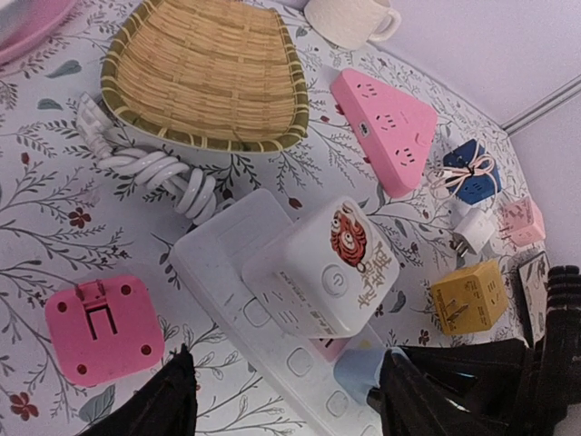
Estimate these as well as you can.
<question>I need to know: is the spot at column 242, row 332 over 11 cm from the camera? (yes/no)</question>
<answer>yes</answer>
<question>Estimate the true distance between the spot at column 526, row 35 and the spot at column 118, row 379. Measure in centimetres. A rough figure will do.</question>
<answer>77 cm</answer>
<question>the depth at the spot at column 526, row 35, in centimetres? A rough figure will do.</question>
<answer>41 cm</answer>
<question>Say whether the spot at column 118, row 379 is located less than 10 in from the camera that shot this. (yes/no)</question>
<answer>yes</answer>
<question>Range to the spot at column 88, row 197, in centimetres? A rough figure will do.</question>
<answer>18 cm</answer>
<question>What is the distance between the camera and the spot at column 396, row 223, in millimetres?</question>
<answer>302 mm</answer>
